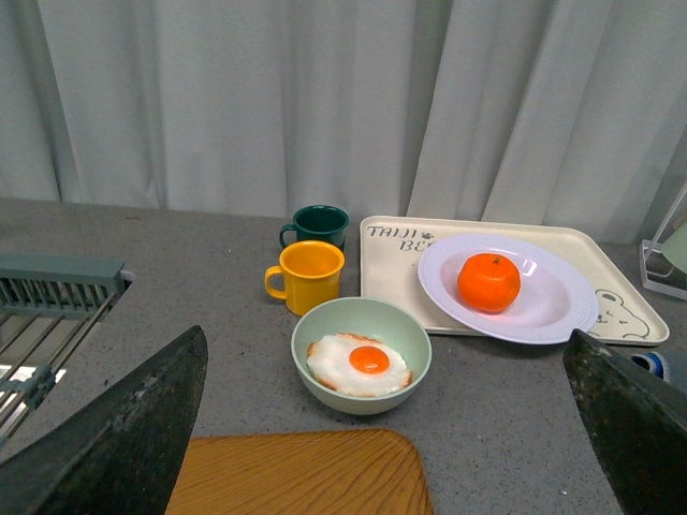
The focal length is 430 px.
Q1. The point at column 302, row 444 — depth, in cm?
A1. About 36.7 cm.

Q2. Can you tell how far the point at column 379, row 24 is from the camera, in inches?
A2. Looks like 21.7 in.

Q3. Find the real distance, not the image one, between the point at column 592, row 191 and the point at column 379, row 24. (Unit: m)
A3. It comes to 0.416 m.

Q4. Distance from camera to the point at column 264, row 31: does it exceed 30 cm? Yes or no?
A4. yes

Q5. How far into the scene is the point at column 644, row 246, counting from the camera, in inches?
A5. Maybe 26.4 in.

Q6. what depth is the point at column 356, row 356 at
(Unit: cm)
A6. About 43.7 cm from the camera.

